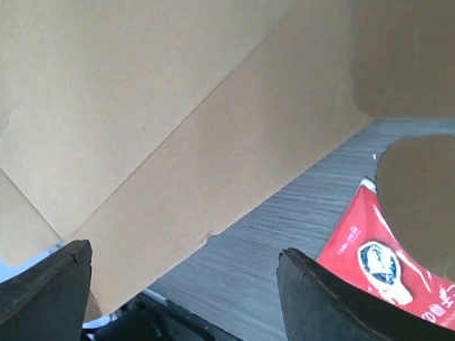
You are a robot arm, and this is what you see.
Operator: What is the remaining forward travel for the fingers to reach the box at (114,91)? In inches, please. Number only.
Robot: 4.6
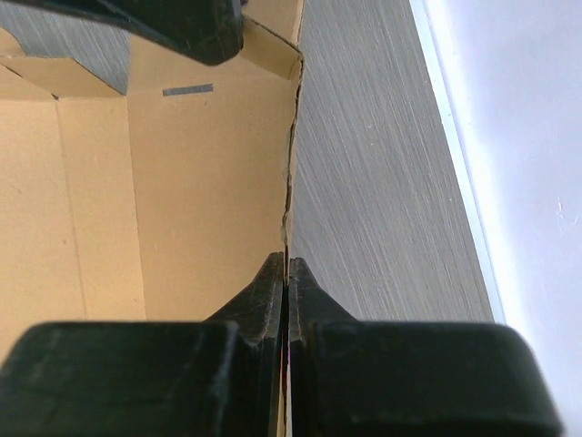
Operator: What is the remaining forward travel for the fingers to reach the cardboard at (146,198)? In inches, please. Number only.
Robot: 5.3
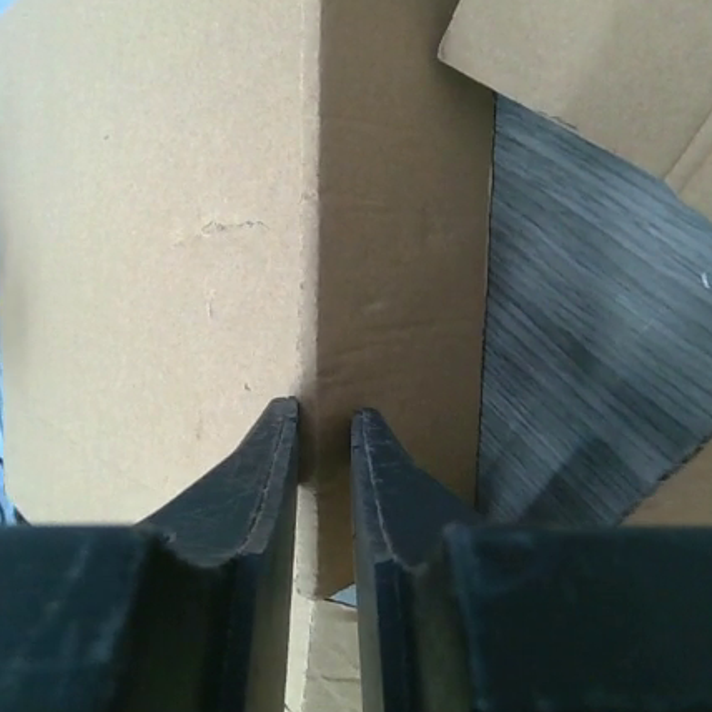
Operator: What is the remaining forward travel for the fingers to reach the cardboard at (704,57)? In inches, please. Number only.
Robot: 1.7
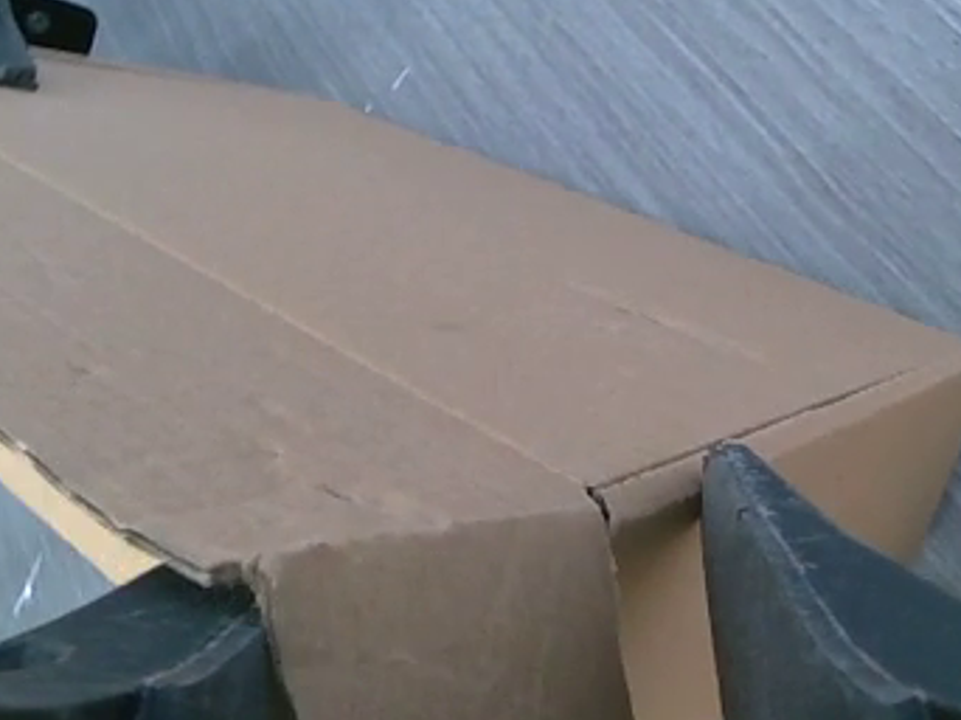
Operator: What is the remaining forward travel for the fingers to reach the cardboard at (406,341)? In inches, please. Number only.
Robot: 0.7
